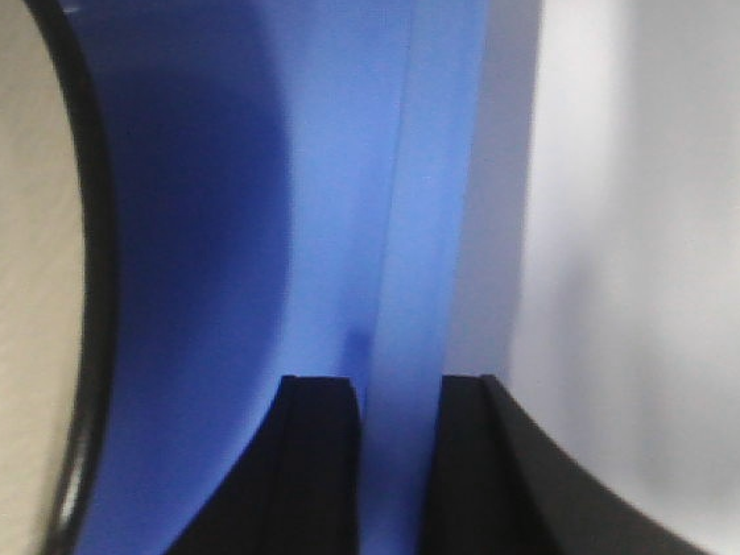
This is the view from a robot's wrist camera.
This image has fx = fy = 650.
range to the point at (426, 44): 11.1 centimetres
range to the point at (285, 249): 17.5 centimetres
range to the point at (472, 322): 16.2 centimetres
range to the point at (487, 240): 16.4 centimetres
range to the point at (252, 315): 17.6 centimetres
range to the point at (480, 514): 7.8 centimetres
